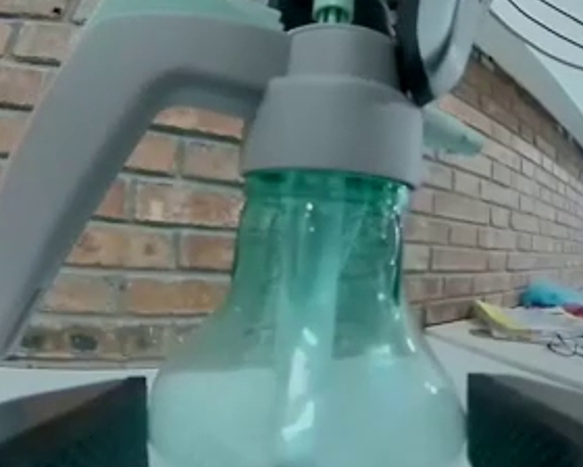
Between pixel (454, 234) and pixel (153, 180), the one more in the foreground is pixel (153, 180).
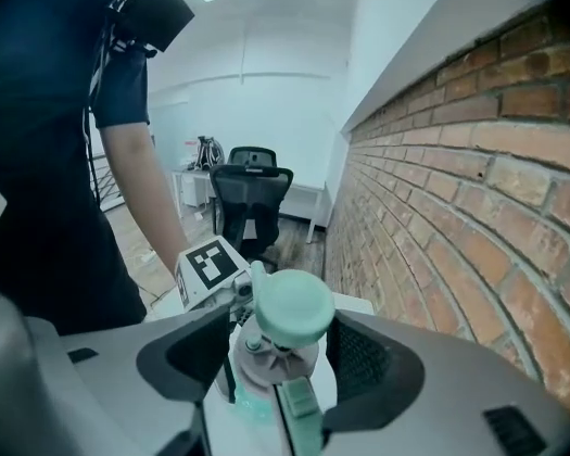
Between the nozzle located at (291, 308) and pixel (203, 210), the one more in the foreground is the nozzle located at (291, 308).
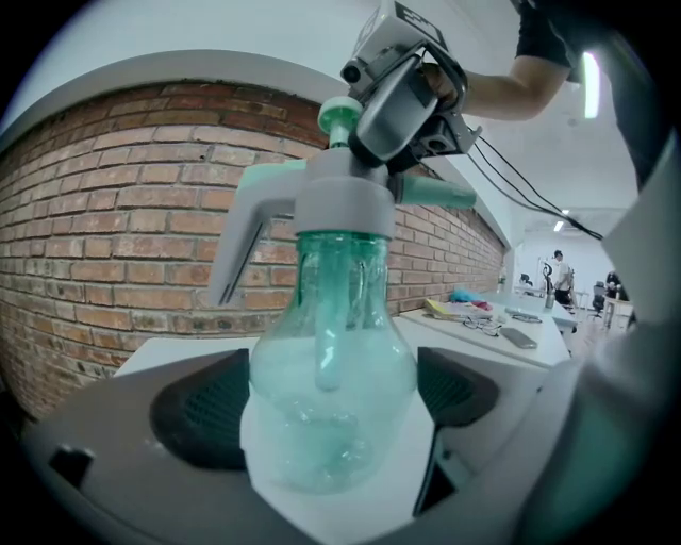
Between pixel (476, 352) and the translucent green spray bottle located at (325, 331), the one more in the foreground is the translucent green spray bottle located at (325, 331).
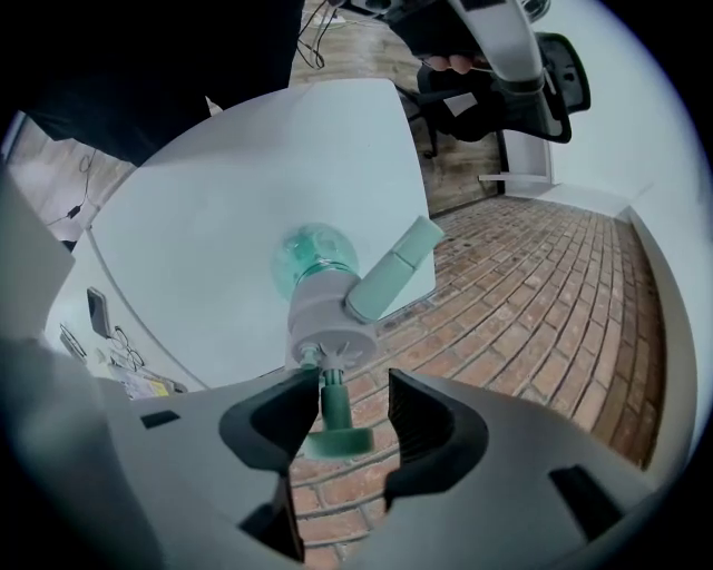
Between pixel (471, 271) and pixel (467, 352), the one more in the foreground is pixel (467, 352).
